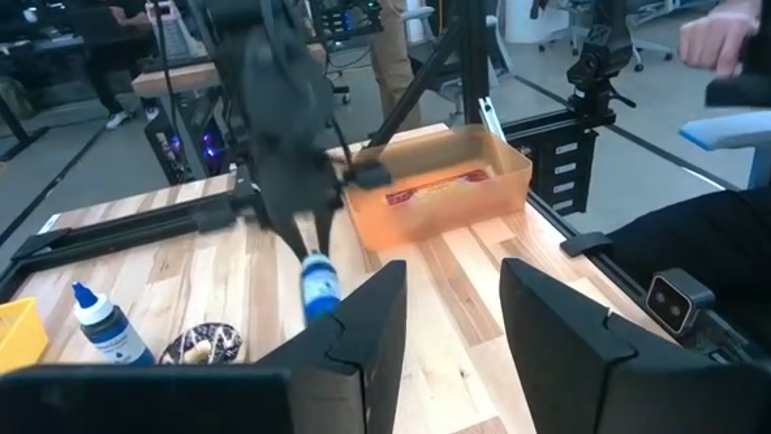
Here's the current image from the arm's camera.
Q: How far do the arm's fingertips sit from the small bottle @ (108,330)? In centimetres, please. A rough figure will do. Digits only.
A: 43
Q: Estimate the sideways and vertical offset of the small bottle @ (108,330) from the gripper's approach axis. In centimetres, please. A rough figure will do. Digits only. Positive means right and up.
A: (-31, -19)
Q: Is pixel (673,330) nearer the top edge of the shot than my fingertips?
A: no
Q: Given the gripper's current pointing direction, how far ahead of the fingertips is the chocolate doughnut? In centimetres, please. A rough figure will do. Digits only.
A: 25
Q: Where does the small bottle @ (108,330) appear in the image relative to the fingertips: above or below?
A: below
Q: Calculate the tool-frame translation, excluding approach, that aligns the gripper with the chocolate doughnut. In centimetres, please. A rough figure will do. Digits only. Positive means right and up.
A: (-22, -23)
